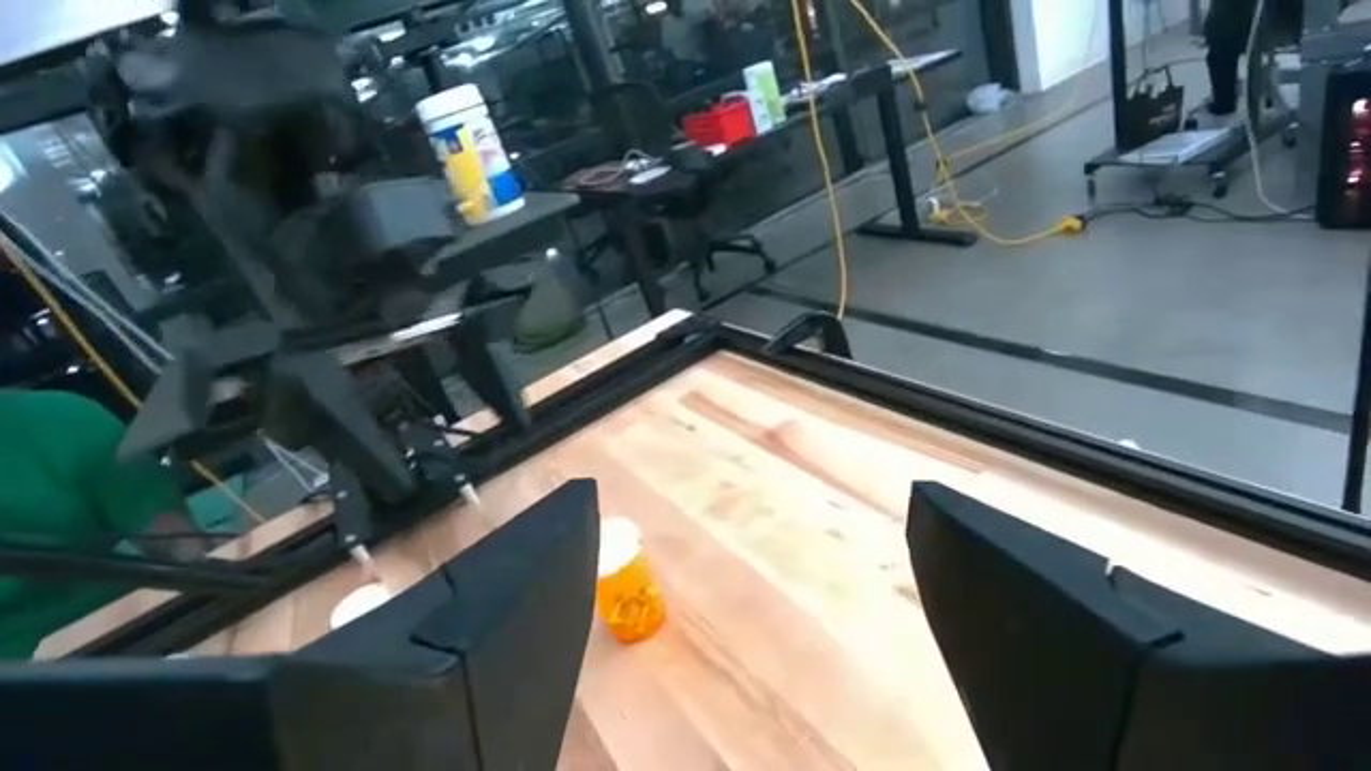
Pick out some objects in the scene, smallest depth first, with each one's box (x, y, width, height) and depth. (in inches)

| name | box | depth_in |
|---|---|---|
| orange pill bottle | [596, 518, 70, 127] | 16.5 |
| white round lid | [416, 84, 68, 40] | 45.0 |
| red plastic bin | [681, 99, 75, 49] | 98.2 |
| black desk | [563, 49, 414, 268] | 112.4 |
| black office chair | [591, 81, 184, 221] | 117.4 |
| yellow extension cord | [790, 0, 294, 319] | 137.1 |

